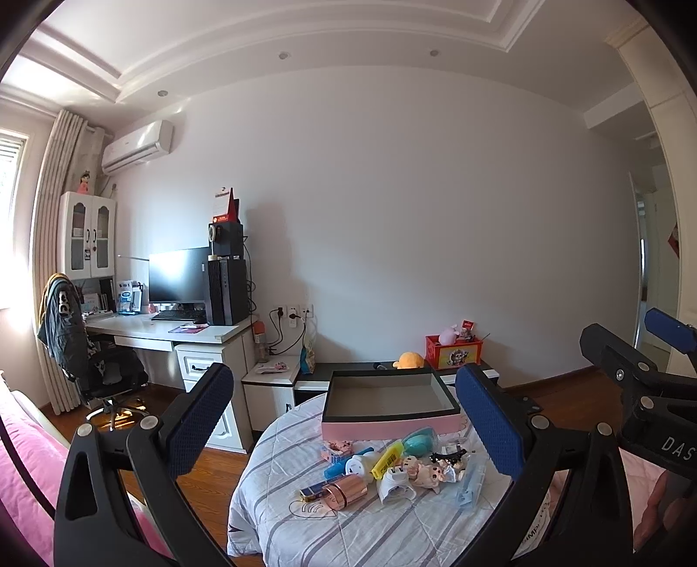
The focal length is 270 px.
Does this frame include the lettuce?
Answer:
No.
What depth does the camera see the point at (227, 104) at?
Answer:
Estimated at 1.64 m.
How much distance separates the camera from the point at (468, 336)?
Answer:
It's roughly 1.59 m from the lens.
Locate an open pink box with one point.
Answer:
(390, 408)
